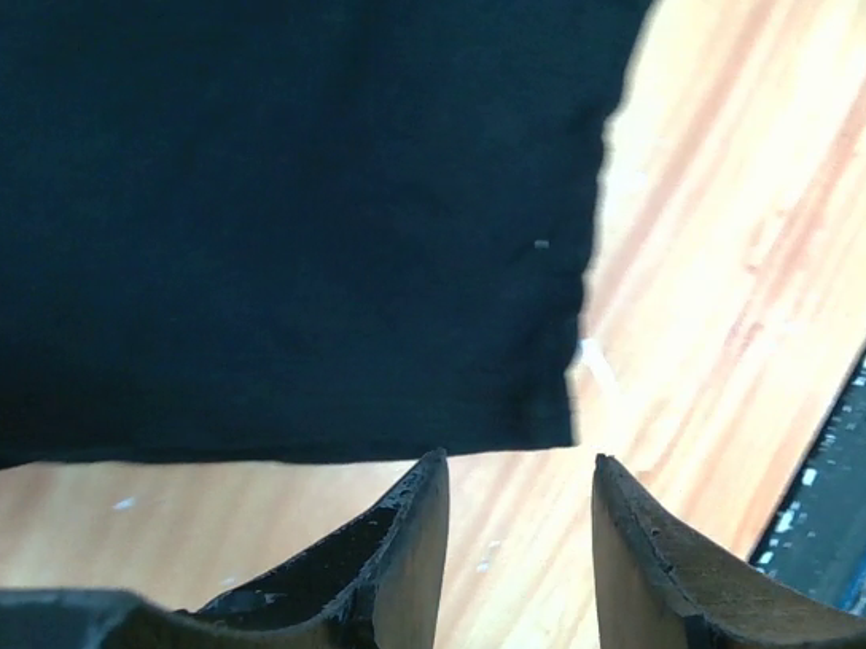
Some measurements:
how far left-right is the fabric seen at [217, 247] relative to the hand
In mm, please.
To line the gripper up with the fabric seen at [217, 247], it needs to move 85 mm left.

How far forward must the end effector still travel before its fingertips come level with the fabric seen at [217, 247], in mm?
Along the tool axis, the fabric seen at [217, 247] sits beyond the tool tip by 70 mm.

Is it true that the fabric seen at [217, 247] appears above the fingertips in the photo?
Yes.

